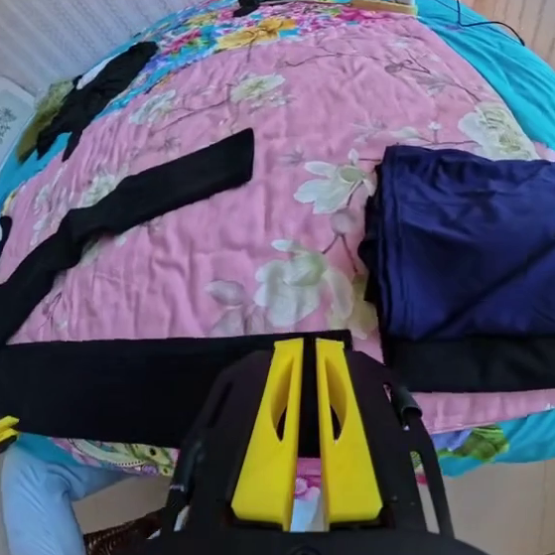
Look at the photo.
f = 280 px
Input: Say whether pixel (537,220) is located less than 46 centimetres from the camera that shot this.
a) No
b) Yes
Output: b
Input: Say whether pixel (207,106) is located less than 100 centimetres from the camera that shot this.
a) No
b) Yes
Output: b
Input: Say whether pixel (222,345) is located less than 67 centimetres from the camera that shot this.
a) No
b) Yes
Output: b
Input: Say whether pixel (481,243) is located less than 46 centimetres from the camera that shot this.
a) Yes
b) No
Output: a
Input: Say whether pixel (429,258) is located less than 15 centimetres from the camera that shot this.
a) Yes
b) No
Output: b
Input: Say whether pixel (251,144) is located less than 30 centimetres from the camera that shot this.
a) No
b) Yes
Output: a
